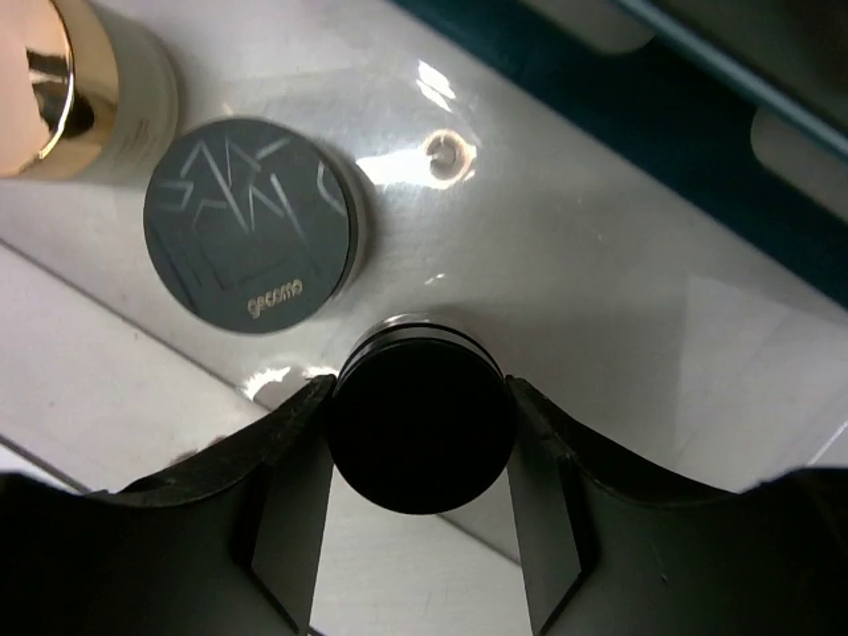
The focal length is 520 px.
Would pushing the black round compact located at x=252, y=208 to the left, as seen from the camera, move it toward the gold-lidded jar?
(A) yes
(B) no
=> (A) yes
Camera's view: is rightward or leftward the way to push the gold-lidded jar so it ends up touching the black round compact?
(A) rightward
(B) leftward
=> (A) rightward
